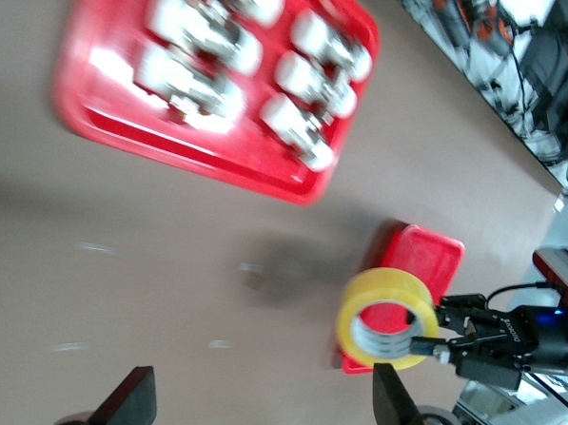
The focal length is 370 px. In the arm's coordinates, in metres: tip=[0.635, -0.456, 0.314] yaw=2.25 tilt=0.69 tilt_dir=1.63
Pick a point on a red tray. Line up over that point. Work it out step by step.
Red tray: pixel (101, 105)
Going straight down, the gripper lands at: (116, 183)
Gap right in the image ≈ 0.002 m
Gap up in the image ≈ 0.082 m
Image right, in the arm's axes = (cos(yaw), sin(yaw)) = (cos(2.25), sin(2.25)) = (-0.628, 0.778)
Image up, in the arm's axes = (-sin(yaw), cos(yaw)) = (-0.778, -0.628)
Move = gap right * image right + gap up * image up = 0.002 * (-0.628, 0.778) + 0.082 * (-0.778, -0.628) = (-0.065, -0.050) m
Target = tip + move = (0.635, -0.456) + (-0.065, -0.050) = (0.570, -0.506) m
Distance to move = sqrt((-0.065)^2 + (-0.050)^2) = 0.082 m
Lined up already (within 0.02 m)? 0.082 >= 0.02, so no
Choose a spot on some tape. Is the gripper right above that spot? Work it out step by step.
Tape: pixel (378, 285)
Going straight down, the gripper lands at: (116, 183)
Gap right in the image ≈ 0.225 m
Gap up in the image ≈ -0.120 m
Image right, in the arm's axes = (cos(yaw), sin(yaw)) = (cos(2.25), sin(2.25)) = (-0.628, 0.778)
Image up, in the arm's axes = (-sin(yaw), cos(yaw)) = (-0.778, -0.628)
Move = gap right * image right + gap up * image up = 0.225 * (-0.628, 0.778) + (-0.120) * (-0.778, -0.628) = (-0.048, 0.250) m
Target = tip + move = (0.635, -0.456) + (-0.048, 0.250) = (0.587, -0.206) m
Distance to move = sqrt((-0.048)^2 + 0.250^2) = 0.255 m
Lined up (within 0.02 m)? 0.255 >= 0.02, so no
